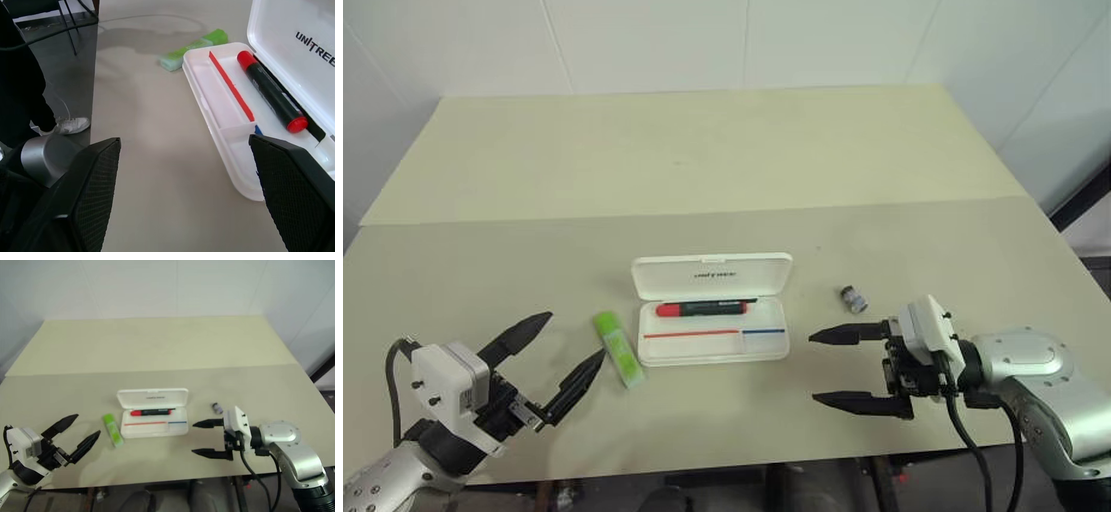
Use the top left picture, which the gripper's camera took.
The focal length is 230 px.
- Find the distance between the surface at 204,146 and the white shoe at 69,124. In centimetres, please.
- 107.9 cm
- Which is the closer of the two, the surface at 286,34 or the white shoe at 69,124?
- the surface at 286,34
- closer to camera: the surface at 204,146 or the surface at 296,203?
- the surface at 296,203
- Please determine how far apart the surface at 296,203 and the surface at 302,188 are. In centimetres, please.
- 0.6 cm
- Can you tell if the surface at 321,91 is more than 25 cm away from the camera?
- no
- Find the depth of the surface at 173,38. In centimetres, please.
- 35.5 cm
